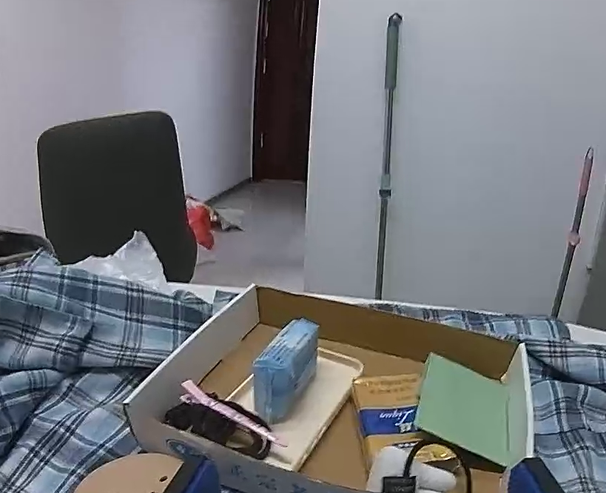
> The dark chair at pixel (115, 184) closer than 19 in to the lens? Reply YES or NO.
NO.
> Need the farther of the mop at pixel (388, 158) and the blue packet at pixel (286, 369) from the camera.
The mop is farther.
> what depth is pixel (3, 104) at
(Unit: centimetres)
Approximately 151.5 cm.
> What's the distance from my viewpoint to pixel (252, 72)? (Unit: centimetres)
It's 396.7 cm away.
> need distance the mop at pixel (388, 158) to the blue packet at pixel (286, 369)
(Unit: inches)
Approximately 44.6 in.
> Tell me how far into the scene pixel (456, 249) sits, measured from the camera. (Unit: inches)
Depth: 53.7 in.
